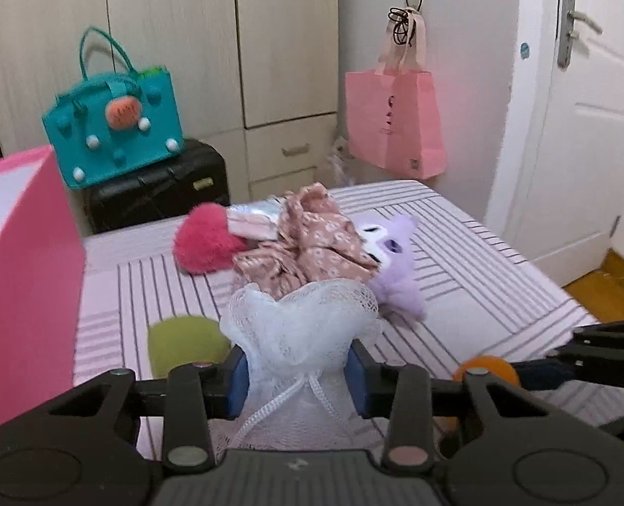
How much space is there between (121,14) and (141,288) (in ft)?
2.74

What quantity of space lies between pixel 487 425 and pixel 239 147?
44.41 inches

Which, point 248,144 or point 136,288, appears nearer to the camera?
point 136,288

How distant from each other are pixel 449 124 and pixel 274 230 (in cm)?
72.0

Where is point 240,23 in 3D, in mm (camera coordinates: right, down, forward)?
(-191, -641, 895)

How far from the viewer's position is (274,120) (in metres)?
1.12

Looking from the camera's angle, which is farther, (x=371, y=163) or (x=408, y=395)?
(x=371, y=163)

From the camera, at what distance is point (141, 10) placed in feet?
2.40

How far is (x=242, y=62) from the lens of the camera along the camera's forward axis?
3.157ft

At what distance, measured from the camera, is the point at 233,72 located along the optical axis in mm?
964

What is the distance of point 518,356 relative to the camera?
22.0 cm

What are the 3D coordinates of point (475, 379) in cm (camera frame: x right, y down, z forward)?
(4.5, 3.4, 9.2)

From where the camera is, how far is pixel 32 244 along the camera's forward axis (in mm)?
177

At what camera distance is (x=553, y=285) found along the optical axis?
283 millimetres

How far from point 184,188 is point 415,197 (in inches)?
23.45

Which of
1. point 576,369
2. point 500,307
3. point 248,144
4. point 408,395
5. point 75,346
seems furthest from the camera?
point 248,144

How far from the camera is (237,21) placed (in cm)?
88.6
